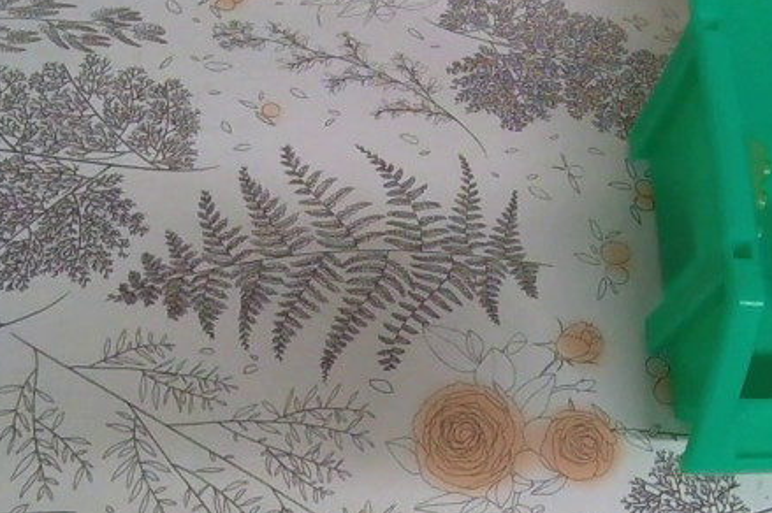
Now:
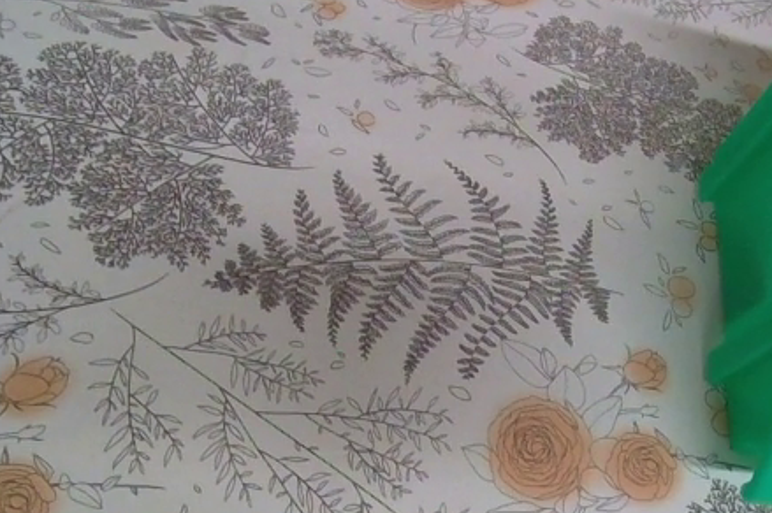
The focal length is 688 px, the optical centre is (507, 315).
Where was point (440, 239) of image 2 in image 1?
[354, 228]
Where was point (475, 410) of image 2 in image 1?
[398, 402]
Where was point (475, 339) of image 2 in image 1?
[395, 328]
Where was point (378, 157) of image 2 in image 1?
[286, 148]
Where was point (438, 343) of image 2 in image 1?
[356, 336]
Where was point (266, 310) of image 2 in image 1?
[174, 319]
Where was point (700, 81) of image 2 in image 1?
[629, 33]
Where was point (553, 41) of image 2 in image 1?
[468, 7]
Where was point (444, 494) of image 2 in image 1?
[368, 492]
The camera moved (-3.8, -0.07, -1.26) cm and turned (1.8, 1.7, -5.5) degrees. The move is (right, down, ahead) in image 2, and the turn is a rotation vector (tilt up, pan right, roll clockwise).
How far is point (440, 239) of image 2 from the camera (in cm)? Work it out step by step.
In image 1: (354, 228)
Lens distortion: small
With the camera's turn undone = (354, 228) rotated by (-1.8, -1.7, 5.5) degrees = (341, 234)
Disparity in x = 341 - 440 = -99 px
Pixels from centre = 341 - 507 = -166 px
Depth = (focal length * move right - pixels from centre * move ahead) / disparity = (688 * (-3.8) - (-166) * (-1.26)) / (-99) = (-2614.4 - 209.16) / (-99) = -2823.56 / (-99) = 28.5 cm
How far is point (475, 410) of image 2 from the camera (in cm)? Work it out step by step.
In image 1: (398, 402)
Lens distortion: small
With the camera's turn undone = (398, 402) rotated by (-1.8, -1.7, 5.5) degrees = (368, 413)
Disparity in x = 368 - 475 = -107 px
Pixels from centre = 368 - 507 = -139 px
Depth = (focal length * move right - pixels from centre * move ahead) / disparity = (688 * (-3.8) - (-139) * (-1.26)) / (-107) = (-2614.4 - 175.14) / (-107) = -2789.54 / (-107) = 26.1 cm
